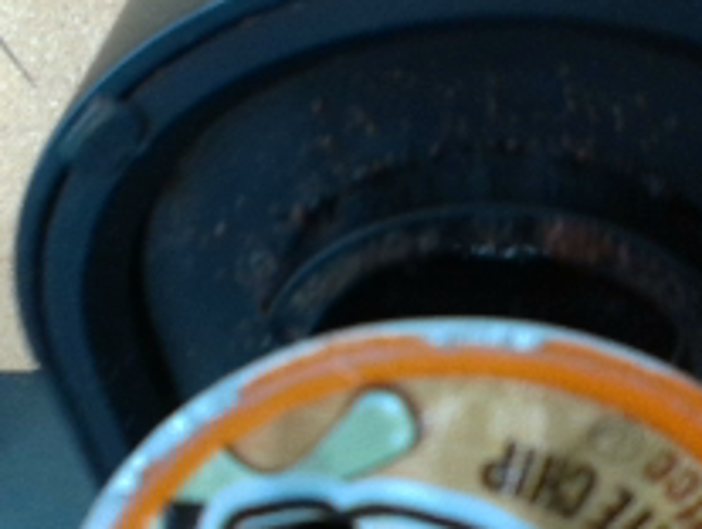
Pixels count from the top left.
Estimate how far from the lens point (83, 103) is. 0.106 metres
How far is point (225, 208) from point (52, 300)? 0.024 metres
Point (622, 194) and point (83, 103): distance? 0.057 metres
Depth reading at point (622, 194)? 0.112 metres
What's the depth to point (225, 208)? 0.124 metres
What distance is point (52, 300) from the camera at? 0.127 metres
